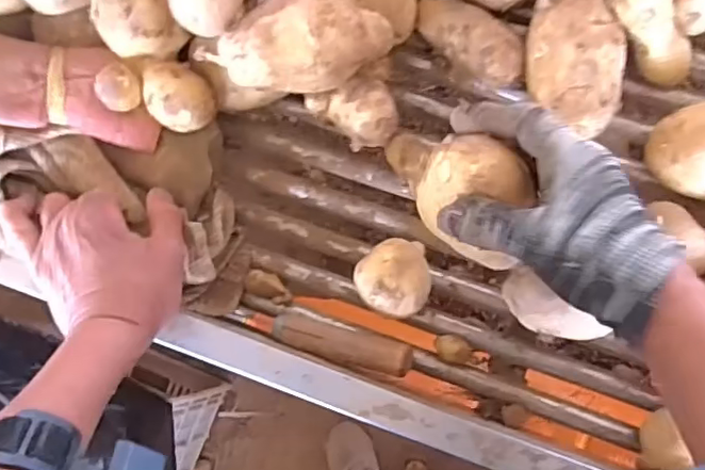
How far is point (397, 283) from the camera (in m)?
0.428
